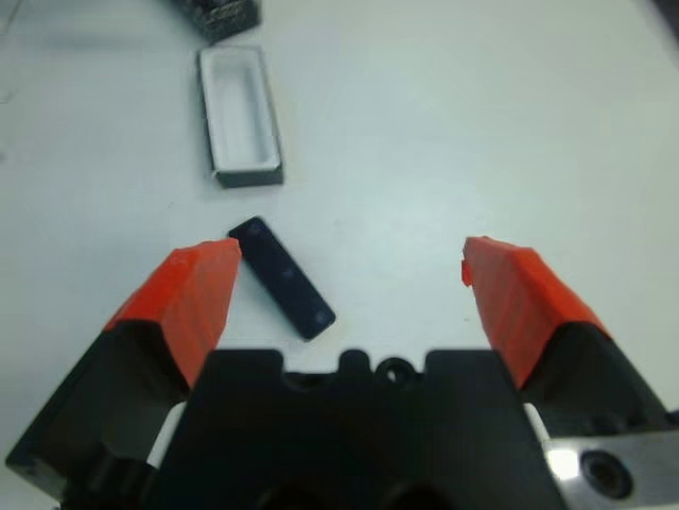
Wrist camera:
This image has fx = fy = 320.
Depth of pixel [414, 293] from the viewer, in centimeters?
23 centimeters.
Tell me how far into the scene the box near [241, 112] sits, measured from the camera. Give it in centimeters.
22 centimeters.
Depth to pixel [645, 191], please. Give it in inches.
12 inches.
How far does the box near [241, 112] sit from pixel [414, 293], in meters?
0.18 meters.
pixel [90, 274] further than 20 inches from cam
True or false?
False.
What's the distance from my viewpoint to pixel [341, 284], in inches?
9 inches.
